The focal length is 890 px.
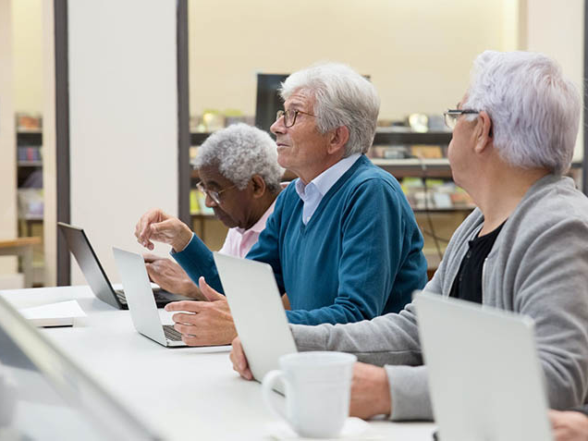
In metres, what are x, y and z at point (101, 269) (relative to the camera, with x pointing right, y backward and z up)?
(-0.56, -2.59, -0.14)

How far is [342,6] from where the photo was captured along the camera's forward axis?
194 inches

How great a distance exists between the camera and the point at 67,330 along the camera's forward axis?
2.17 meters

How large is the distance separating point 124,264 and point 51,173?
2731 millimetres

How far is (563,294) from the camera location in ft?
4.03

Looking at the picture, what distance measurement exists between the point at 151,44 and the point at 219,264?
11.0 ft

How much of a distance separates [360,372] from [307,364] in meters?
0.21

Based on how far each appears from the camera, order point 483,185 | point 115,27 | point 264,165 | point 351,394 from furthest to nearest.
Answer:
1. point 115,27
2. point 264,165
3. point 483,185
4. point 351,394

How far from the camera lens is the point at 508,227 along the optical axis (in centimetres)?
141

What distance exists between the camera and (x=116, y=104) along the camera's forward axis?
462cm

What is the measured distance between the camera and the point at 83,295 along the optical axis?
2874 mm

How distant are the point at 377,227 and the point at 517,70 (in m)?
0.64

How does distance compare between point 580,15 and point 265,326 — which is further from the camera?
point 580,15

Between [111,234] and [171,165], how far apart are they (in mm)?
478

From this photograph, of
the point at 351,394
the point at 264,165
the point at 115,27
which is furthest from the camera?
the point at 115,27

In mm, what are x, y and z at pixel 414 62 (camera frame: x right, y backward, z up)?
(682, -5010, 894)

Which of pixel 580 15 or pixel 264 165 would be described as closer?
pixel 264 165

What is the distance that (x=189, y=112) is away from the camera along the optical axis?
4744mm

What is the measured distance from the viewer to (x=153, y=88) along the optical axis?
467 centimetres

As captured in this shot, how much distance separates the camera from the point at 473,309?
853 millimetres

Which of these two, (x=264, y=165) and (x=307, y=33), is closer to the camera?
(x=264, y=165)

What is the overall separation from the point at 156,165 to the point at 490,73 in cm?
333

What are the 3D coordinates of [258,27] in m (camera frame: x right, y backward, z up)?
(-0.19, -4.83, 1.05)
